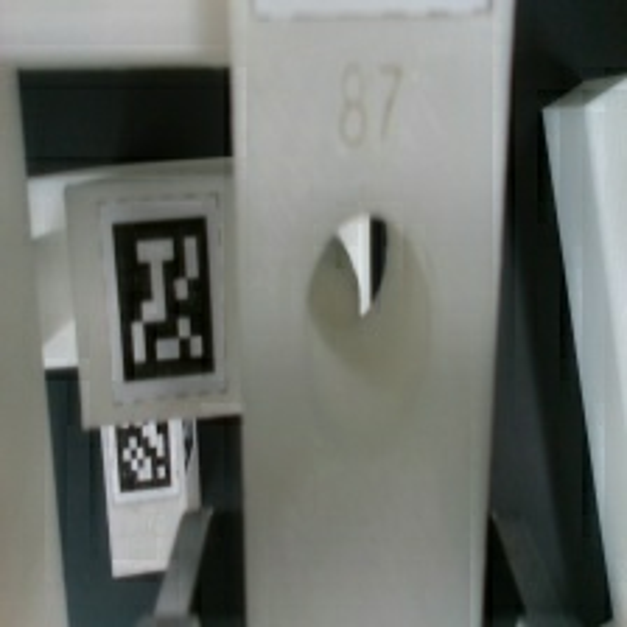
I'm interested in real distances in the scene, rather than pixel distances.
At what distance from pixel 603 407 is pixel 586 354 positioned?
1.4cm

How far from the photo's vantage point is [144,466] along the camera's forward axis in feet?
0.571

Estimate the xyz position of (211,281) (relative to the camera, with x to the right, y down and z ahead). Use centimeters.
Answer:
(-2.3, -0.3, 9.6)

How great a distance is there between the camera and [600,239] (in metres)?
0.173

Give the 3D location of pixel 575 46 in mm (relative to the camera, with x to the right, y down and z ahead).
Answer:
(111, -64, 191)

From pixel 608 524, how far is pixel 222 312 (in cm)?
20.3

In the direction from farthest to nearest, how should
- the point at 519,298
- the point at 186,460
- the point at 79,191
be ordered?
the point at 519,298 → the point at 186,460 → the point at 79,191

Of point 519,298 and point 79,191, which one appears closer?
point 79,191

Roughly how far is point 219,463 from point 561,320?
0.162 meters

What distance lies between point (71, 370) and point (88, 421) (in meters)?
0.116

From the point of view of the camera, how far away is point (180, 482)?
0.176m

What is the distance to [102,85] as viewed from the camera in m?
0.185

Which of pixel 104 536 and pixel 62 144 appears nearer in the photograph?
pixel 62 144

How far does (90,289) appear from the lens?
96 millimetres

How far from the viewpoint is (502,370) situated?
20.6 cm

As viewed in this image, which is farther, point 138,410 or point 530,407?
point 530,407

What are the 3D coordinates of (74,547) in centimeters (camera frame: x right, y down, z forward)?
(-11.4, 6.3, 20.8)

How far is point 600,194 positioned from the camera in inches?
6.66

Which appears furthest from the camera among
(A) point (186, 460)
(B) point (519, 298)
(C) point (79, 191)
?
(B) point (519, 298)

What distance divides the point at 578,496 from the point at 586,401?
0.092 ft

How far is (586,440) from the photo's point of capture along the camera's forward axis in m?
0.212

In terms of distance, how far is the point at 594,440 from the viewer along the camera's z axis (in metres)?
0.206

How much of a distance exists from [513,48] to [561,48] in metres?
0.021
